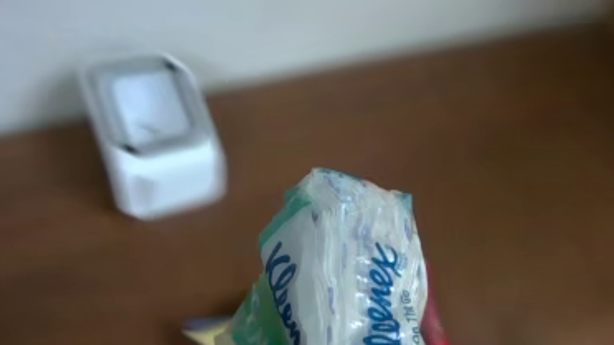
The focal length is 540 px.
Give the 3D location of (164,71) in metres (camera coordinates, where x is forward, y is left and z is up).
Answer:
(0.506, 0.126, 0.089)

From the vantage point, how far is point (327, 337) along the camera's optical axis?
0.275ft

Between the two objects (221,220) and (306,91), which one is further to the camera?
(306,91)

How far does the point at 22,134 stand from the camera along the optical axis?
0.545 metres

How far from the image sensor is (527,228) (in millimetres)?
590

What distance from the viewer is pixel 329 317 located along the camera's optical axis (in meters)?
0.086

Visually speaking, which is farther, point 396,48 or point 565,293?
point 396,48

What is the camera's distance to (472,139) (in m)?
0.663

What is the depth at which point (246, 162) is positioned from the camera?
57.3 centimetres

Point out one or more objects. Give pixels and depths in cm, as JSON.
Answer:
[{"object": "tissue pack", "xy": [339, 306], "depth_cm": 8.7}, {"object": "white scanner", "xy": [151, 132], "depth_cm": 48.4}]

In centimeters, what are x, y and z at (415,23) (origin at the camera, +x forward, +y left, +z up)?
(71.9, -14.6, 19.7)

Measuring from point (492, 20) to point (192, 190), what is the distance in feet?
1.762

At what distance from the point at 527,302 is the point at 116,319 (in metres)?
0.393

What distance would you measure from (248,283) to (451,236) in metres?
0.224

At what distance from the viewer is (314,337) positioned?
3.32 inches

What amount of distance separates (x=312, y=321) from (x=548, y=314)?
52.0 cm

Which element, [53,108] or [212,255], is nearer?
[212,255]

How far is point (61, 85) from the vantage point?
1.774 ft
